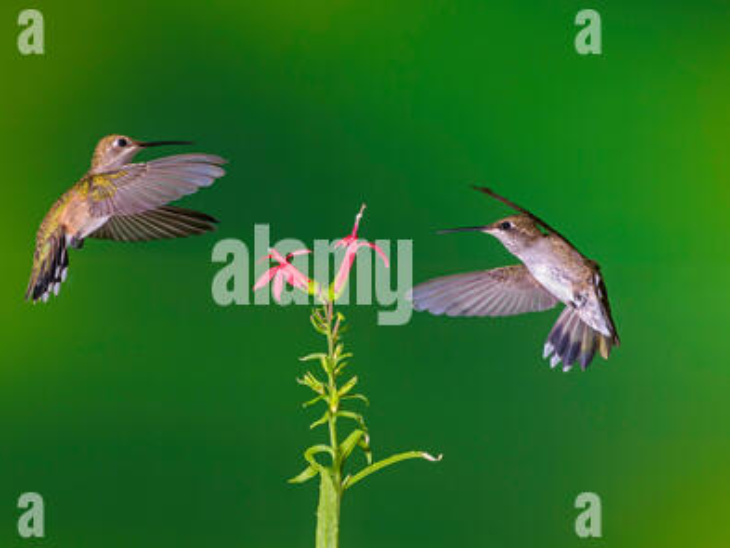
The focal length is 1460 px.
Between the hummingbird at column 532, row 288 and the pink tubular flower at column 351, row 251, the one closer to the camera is the pink tubular flower.
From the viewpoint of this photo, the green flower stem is 42.1cm away.
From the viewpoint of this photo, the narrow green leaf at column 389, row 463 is 42.9cm away.
